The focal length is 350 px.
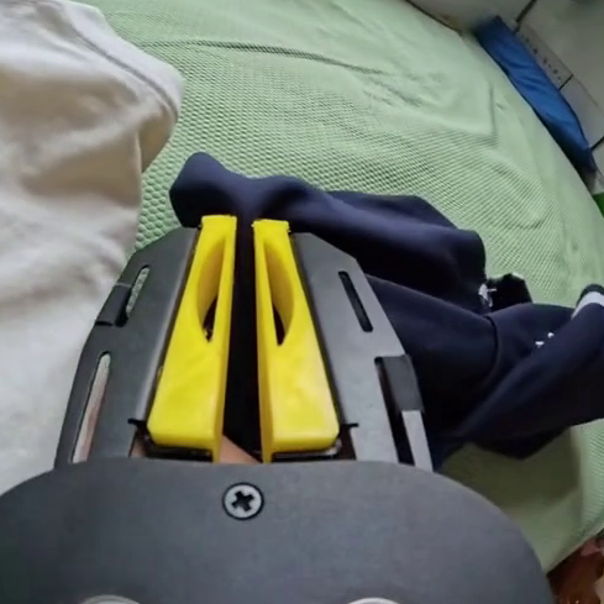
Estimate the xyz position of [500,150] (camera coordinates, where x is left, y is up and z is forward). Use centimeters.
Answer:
(-39.7, 27.2, 57.9)

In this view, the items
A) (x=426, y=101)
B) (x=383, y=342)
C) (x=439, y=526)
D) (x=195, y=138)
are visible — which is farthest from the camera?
(x=426, y=101)

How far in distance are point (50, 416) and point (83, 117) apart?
121mm

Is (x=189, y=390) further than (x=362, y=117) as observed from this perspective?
No

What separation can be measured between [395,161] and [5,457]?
1.418 ft

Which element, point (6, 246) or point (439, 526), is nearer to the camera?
point (439, 526)

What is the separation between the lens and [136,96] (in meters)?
0.124

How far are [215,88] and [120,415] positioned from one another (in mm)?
349

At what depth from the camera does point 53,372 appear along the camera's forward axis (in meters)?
0.109

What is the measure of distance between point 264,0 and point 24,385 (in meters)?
0.677

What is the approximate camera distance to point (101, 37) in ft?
0.379

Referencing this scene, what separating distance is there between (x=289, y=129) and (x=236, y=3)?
32.4 cm

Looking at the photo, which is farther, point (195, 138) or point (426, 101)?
point (426, 101)

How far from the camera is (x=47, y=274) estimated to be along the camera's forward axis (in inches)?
4.38

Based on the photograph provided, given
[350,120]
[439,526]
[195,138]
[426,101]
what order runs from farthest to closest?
[426,101], [350,120], [195,138], [439,526]

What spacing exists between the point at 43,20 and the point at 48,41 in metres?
0.016

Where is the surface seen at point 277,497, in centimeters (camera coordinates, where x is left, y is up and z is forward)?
(0.3, -3.3, 5.4)

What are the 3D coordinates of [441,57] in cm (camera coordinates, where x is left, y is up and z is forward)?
(-37.9, 59.0, 70.5)

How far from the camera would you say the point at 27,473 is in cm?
9.5

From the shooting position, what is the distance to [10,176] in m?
0.098

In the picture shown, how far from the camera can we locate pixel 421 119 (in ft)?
1.560

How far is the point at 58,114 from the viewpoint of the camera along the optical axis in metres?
0.104

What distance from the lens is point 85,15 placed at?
110 millimetres
